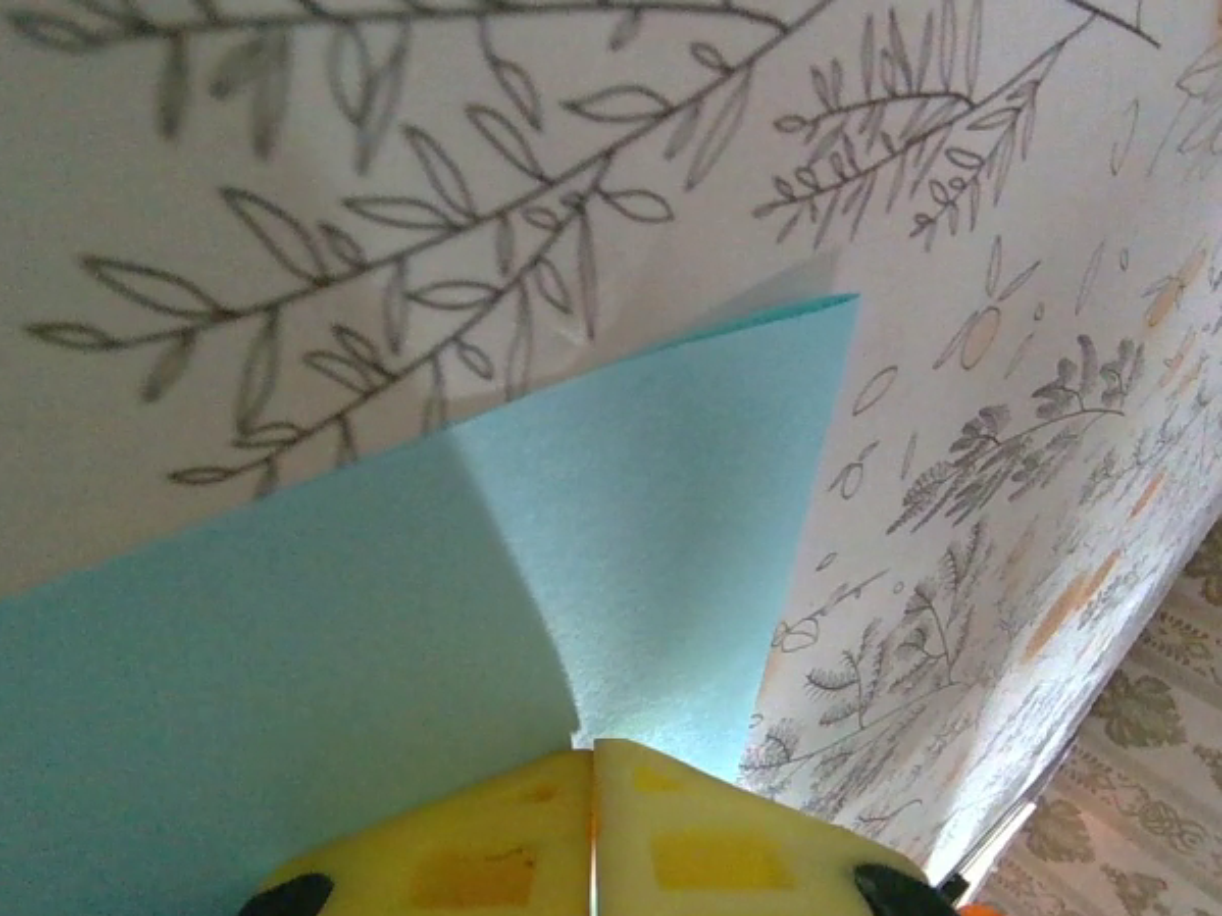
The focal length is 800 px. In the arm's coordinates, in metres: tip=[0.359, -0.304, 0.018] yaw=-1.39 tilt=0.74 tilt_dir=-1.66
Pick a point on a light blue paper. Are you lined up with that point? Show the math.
Light blue paper: pixel (213, 702)
Spot straight below the gripper: (582, 773)
Gap right in the picture ≈ -0.032 m
Gap up in the picture ≈ 0.040 m
Picture right, in the arm's axes = (cos(yaw), sin(yaw)) = (cos(-1.39), sin(-1.39)) = (0.180, -0.984)
Picture up, in the arm's axes = (-sin(yaw), cos(yaw)) = (0.984, 0.180)
Move = gap right · picture right + gap up · picture up = -0.032 · (0.180, -0.984) + 0.040 · (0.984, 0.180) = (0.034, 0.039) m
Target = tip + move = (0.359, -0.304) + (0.034, 0.039) = (0.393, -0.265) m
Length of the move = √(0.034² + 0.039²) = 0.052 m
Lined up (within 0.02 m)? 0.052 ≥ 0.02, so no
